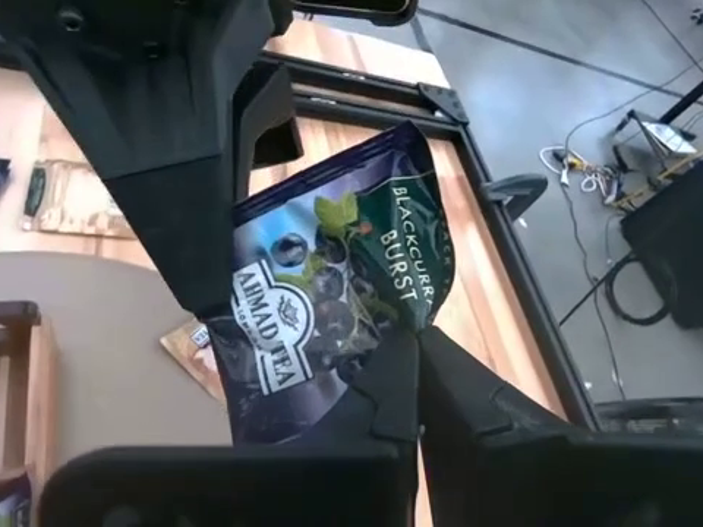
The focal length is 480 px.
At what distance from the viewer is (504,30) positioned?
3.038 metres

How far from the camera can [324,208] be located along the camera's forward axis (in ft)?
0.382

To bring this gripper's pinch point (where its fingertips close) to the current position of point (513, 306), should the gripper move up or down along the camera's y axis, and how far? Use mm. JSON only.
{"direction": "down", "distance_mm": 26}

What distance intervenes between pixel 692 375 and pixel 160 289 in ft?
7.169

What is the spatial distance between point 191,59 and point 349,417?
9.4cm

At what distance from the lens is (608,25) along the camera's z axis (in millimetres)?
3972

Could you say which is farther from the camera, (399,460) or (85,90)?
(85,90)

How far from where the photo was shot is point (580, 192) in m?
2.317

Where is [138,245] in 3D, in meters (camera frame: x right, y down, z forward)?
(-0.161, -0.014, 0.363)

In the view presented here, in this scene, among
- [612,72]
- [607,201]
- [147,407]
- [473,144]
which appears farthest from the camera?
[612,72]

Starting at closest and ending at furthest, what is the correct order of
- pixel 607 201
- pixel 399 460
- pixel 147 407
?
pixel 399 460 → pixel 147 407 → pixel 607 201

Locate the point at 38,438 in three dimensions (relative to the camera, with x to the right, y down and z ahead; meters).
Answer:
(-0.154, 0.086, 0.237)

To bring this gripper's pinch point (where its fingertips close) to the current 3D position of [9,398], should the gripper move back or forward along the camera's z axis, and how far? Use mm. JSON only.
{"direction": "forward", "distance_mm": 165}

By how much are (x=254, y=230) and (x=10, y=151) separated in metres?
0.347

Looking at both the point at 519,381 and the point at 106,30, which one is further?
the point at 519,381

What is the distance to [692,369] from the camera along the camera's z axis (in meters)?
1.872

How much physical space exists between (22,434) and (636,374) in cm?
196.3

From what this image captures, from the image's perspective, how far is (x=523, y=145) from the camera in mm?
2365

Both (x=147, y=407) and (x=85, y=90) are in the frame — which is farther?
(x=147, y=407)

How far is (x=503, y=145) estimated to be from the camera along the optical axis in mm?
2294

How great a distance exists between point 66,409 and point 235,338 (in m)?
0.238

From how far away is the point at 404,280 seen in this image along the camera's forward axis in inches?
4.38

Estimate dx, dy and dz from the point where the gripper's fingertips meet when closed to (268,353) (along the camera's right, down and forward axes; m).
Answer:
(-0.034, 0.002, 0.003)

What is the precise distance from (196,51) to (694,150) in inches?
133.47

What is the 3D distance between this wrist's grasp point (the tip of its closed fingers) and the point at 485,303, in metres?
0.386

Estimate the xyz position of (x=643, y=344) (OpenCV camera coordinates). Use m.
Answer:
(1.172, 0.325, 1.844)

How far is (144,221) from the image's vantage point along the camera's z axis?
0.372ft
